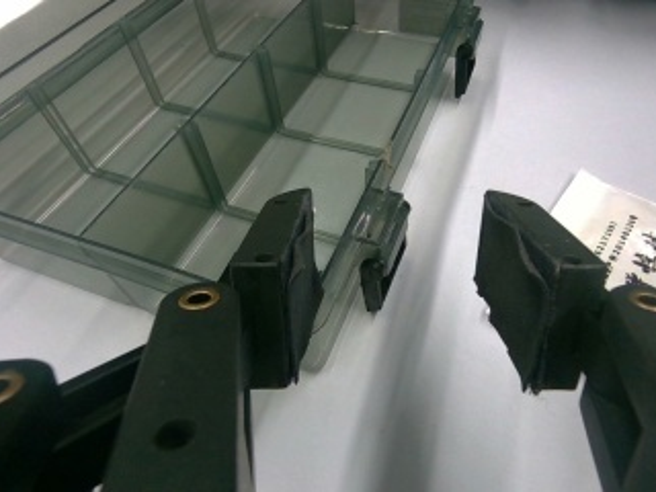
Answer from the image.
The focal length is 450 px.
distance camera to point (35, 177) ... 18cm.
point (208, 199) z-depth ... 17cm.
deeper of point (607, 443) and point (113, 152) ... Point (113, 152).
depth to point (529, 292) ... 8cm.
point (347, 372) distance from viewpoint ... 13cm.
